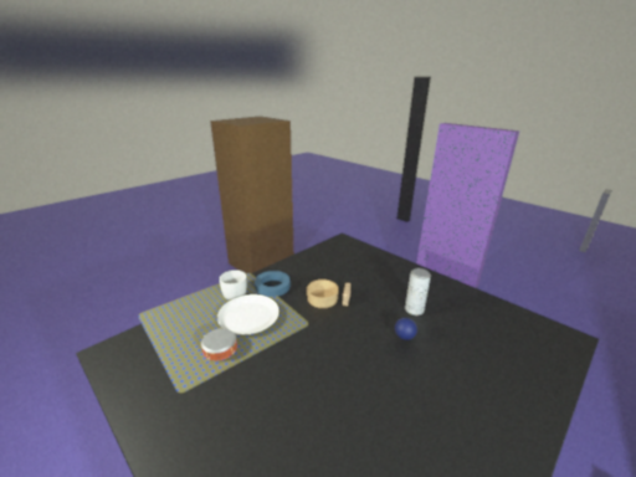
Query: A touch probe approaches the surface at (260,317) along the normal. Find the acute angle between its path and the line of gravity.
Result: About 0°.
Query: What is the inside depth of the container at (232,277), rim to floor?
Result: About 5.8 cm.
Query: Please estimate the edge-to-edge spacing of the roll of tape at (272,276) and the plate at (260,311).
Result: About 2.4 cm.
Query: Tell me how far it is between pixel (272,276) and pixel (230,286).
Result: About 16.7 cm.
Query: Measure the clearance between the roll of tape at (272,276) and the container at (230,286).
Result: About 2.7 cm.
